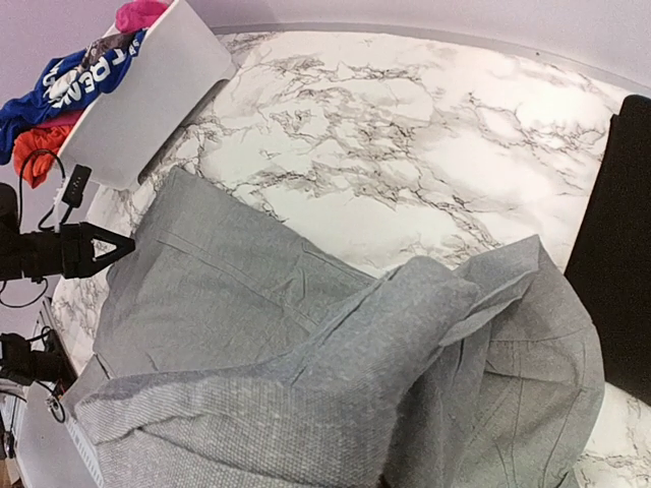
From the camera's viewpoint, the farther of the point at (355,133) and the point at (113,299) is the point at (113,299).
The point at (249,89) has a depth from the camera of 48.8 cm.
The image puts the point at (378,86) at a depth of 37.9 cm.
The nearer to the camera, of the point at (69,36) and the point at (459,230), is the point at (459,230).
